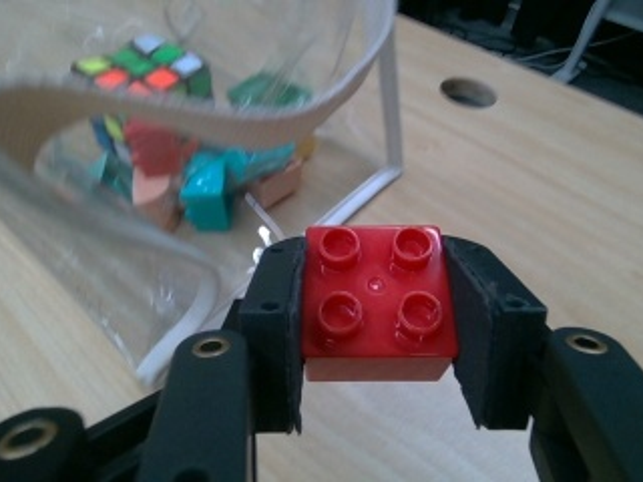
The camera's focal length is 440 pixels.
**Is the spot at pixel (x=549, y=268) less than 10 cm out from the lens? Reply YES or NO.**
NO

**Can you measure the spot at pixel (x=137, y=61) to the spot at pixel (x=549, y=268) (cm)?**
27.0 cm

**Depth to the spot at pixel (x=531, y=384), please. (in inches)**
2.7 in

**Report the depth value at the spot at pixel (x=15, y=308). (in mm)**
214 mm

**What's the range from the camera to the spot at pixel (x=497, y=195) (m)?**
0.289 m

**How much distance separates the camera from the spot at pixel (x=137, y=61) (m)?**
0.258 m

